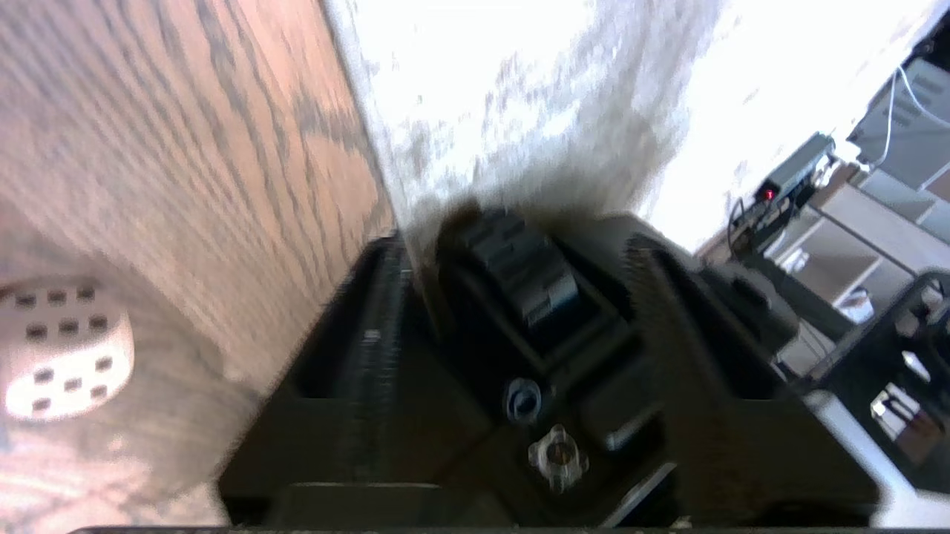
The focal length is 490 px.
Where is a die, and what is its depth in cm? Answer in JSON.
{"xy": [63, 348], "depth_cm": 22.9}
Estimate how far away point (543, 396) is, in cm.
32.4
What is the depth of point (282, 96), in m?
0.264
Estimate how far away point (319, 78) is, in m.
0.270
